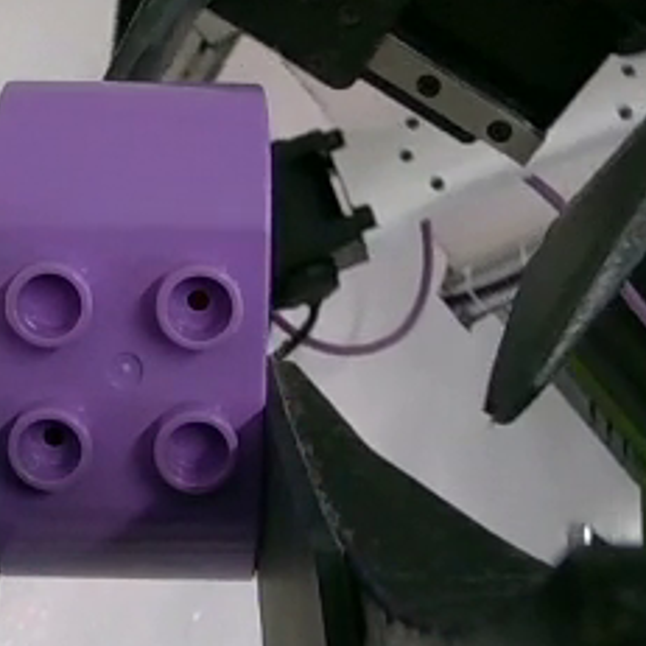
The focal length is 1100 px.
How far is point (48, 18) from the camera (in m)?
0.730
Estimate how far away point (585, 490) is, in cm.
100.3
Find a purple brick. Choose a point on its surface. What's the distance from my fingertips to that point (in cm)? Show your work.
Where the fingertips would meet: pixel (128, 376), depth: about 14.9 cm
Purple brick: pixel (127, 188), depth: about 12.5 cm
Ahead = object depth - fingertip depth = 12.5 - 14.9 = -2.4 cm
Right of the fingertips: about 0.1 cm
Down from the fingertips: about -2.4 cm
Total distance = sqrt(ahead^2 + right^2 + down^2) = sqrt((-2.4)^2 + 0.1^2 + (-2.4)^2) = 3.4 cm
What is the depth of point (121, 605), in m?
0.566
